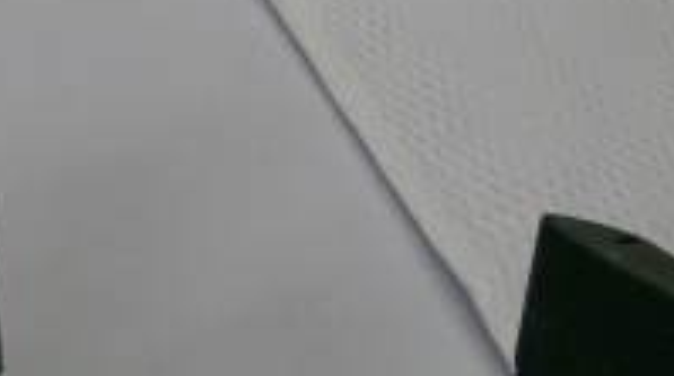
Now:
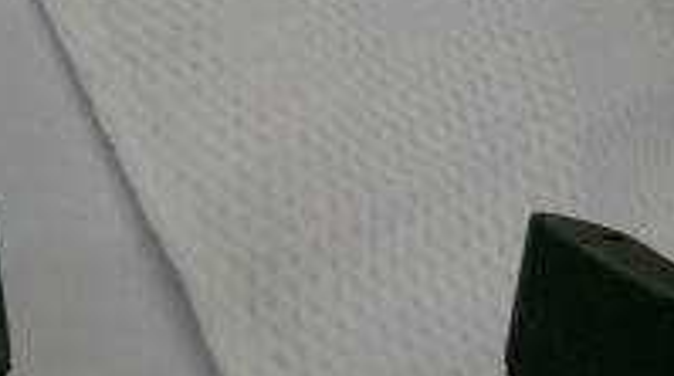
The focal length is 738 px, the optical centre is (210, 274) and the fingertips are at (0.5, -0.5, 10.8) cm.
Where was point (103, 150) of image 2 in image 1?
[388, 195]
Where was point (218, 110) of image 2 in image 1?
[473, 161]
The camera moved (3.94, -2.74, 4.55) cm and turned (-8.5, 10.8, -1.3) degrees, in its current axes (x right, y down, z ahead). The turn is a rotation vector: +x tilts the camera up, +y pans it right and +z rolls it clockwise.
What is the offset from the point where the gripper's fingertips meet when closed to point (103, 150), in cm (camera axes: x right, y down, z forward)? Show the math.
Same point in image 1: (388, 195)
Lens distortion: small
With the camera's turn undone = (388, 195) rotated by (8.5, -10.8, 1.3) degrees = (251, 88)
Shift in x = 251 - 103 = 148 px
Pixels from centre = 251 - 210 = 41 px
Depth = (focal length * move right - pixels from centre * move ahead) / shift = (738 * 3.94 - 41 * 4.55) / 148 = (2907.72 - 186.55) / 148 = 2721.17 / 148 = 18.4 cm
Right of the camera = (x - centre x) * depth / focal length = (103 - 210) * 18.4 / 738 = -2.7 cm
Down from the camera = (y - centre y) * depth / focal length = (150 - 274) * 18.4 / 738 = -3.1 cm
From the fingertips = (right, down, depth) - fingertips = (-2.7, -3.1, 18.4) - (0.5, -0.5, 10.8) = (-3.2, -2.6, 7.6) cm
Between the fingers? no
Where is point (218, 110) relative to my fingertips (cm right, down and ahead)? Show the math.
Same point in image 1: (473, 161)
Lens distortion: small
With the camera's turn undone = (473, 161) rotated by (8.5, -10.8, 1.3) degrees = (334, 58)
Shift in x = 334 - 218 = 116 px
Pixels from centre = 334 - 210 = 124 px
Depth = (focal length * move right - pixels from centre * move ahead) / shift = (738 * 3.94 - 124 * 4.55) / 116 = (2907.72 - 564.2) / 116 = 2343.52 / 116 = 20.2 cm
Right of the camera = (x - centre x) * depth / focal length = (218 - 210) * 20.2 / 738 = 0.2 cm
Down from the camera = (y - centre y) * depth / focal length = (110 - 274) * 20.2 / 738 = -4.5 cm
From the fingertips = (right, down, depth) - fingertips = (0.2, -4.5, 20.2) - (0.5, -0.5, 10.8) = (-0.3, -4.0, 9.4) cm
Between the fingers? no
